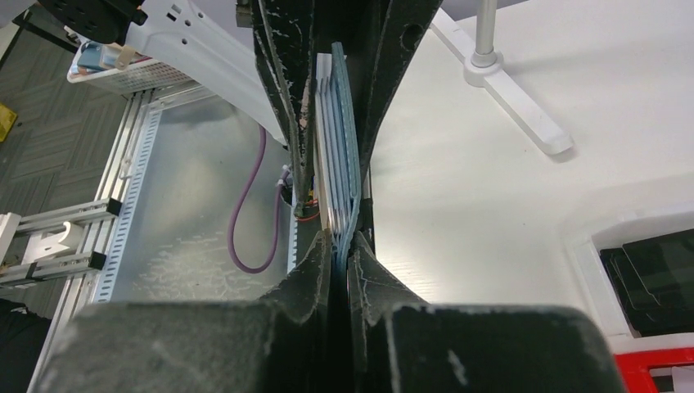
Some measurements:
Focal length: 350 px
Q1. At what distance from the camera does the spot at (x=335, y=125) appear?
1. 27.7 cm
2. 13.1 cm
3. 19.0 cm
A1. 2.

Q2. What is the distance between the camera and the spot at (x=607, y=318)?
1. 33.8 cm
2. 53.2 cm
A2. 1.

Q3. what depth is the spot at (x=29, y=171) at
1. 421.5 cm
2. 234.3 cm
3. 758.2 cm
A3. 2.

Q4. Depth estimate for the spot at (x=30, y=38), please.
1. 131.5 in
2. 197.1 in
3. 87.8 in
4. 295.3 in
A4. 1.

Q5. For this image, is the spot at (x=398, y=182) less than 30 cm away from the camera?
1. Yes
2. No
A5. 2.

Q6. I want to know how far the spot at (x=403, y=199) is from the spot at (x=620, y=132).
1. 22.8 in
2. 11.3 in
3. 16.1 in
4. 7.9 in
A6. 2.

